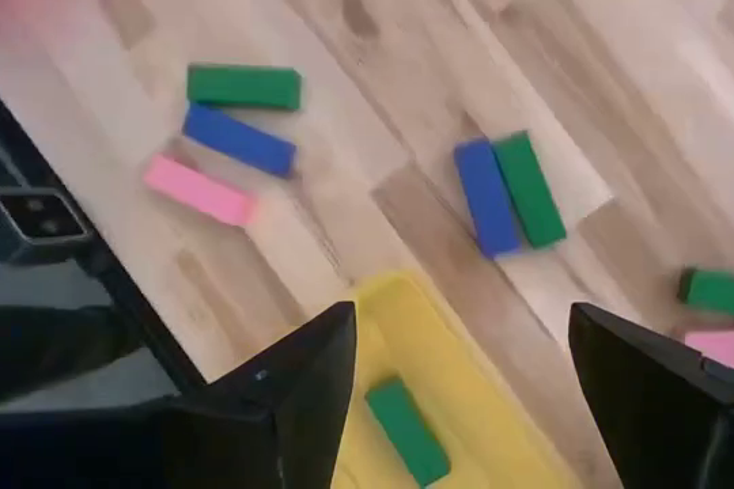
**Question:** Whats the length of the blue block near [211, 128]
**Answer:** About 84 mm.

**Question:** Quick check: width of the green block near [537, 211]?
**Answer:** The green block near [537, 211]: about 24 mm.

**Question:** How long does the green block near [537, 211] measure from end to end?
**Answer:** That's around 74 mm.

**Question:** The blue block near [211, 128] width?
**Answer:** I'd say 24 mm.

**Question:** How much distance separates the camera from the blue block near [211, 128]?
**Answer:** About 306 mm from the camera.

